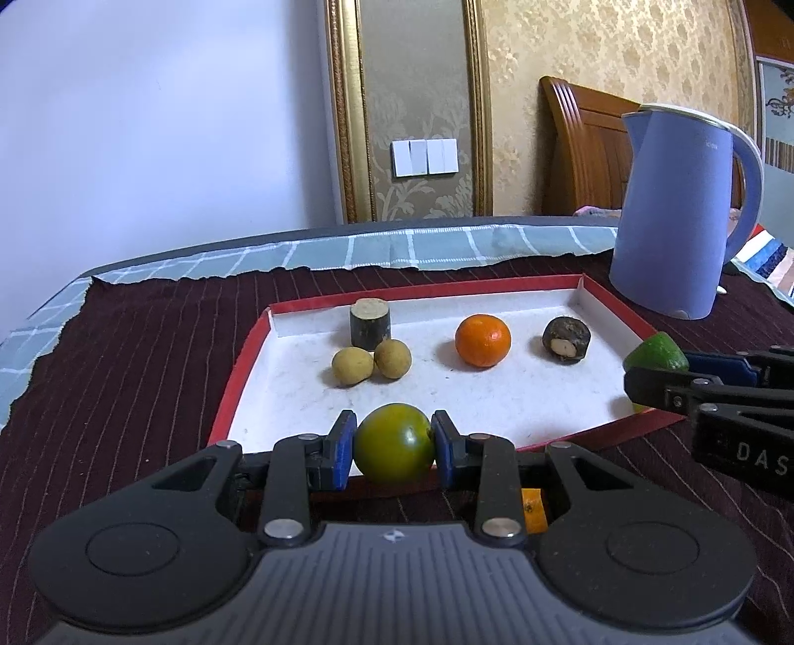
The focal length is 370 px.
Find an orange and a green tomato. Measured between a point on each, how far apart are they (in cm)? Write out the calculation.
Orange: pixel (481, 337), depth ≈ 26.9 cm
Green tomato: pixel (392, 442), depth ≈ 12.7 cm
Offset in the image plane ≈ 7.3 cm
Depth offset = 26.9 - 12.7 = 14.2 cm
Straight-line distance = sqrt(offset in the image plane^2 + depth offset^2) = sqrt(7.3^2 + 14.2^2) = 16.0 cm
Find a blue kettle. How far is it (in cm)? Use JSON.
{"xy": [674, 249], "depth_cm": 30.5}
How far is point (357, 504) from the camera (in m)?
0.188
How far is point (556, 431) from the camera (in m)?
0.219
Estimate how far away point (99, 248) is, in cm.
74.1
